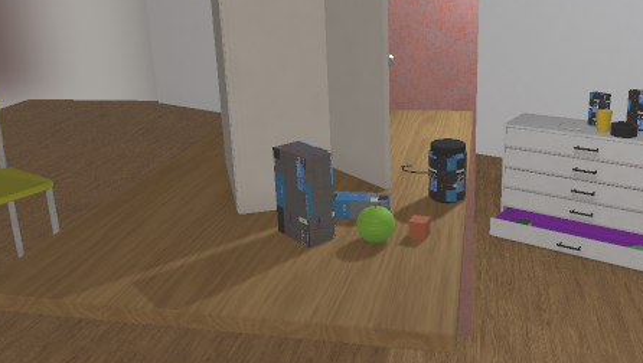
> What's the depth of the jar at (447, 170) in this frame?
1: 63cm
2: 129cm
2: 129cm
> which is nearer, the spot at (371, 144) or the spot at (398, 151)
1: the spot at (398, 151)
2: the spot at (371, 144)
2: the spot at (371, 144)
> Determine the distance from the jar at (447, 170) to the spot at (453, 235).
1: 41cm
2: 11cm
3: 17cm
4: 26cm
3: 17cm
> Please determine how far apart the spot at (264, 22) and the spot at (345, 180) are.
1: 64cm
2: 44cm
2: 44cm
> Can you tell how far the spot at (264, 22) is from the camera?
1: 120cm
2: 230cm
1: 120cm
> Need the camera-distance difference: the spot at (345, 180) minus the spot at (427, 308).
1: 106cm
2: 54cm
2: 54cm
> From the camera, how far is the spot at (453, 235)?
1: 117cm
2: 188cm
1: 117cm
